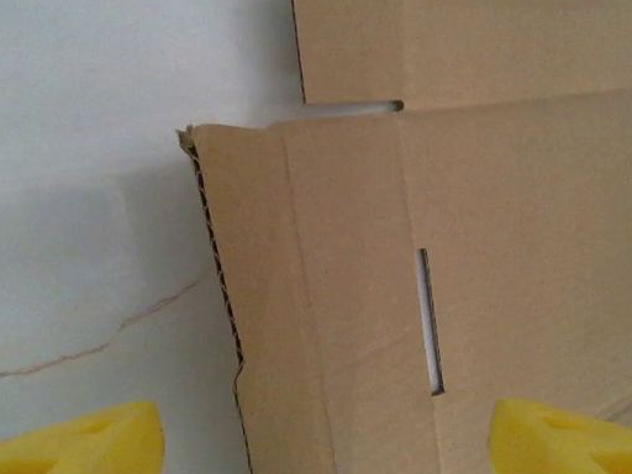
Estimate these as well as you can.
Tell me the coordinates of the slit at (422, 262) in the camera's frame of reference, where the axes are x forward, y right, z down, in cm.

18.6, 4.0, 0.7

